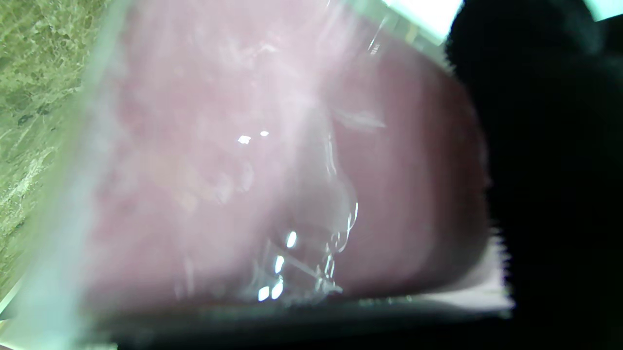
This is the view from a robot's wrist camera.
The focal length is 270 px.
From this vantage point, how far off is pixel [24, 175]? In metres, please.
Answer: 0.252 m
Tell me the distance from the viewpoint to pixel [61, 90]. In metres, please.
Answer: 0.236 m
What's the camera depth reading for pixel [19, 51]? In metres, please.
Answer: 0.180 m
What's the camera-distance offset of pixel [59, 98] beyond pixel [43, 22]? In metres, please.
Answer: 0.056 m
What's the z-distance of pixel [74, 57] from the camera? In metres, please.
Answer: 0.227 m
